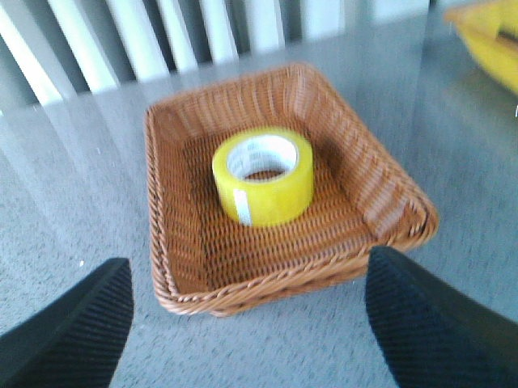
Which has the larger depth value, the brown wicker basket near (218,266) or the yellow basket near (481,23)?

the yellow basket

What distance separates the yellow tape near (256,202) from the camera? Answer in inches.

15.6 inches

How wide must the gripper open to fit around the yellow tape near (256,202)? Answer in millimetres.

102 millimetres

